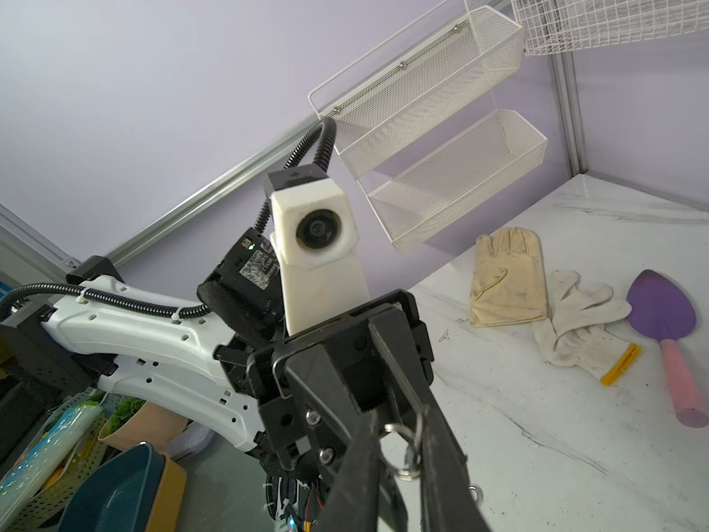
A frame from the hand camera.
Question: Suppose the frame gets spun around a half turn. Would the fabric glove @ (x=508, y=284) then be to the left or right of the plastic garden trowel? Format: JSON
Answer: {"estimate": "right"}

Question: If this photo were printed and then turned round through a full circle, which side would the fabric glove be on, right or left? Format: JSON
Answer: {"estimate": "right"}

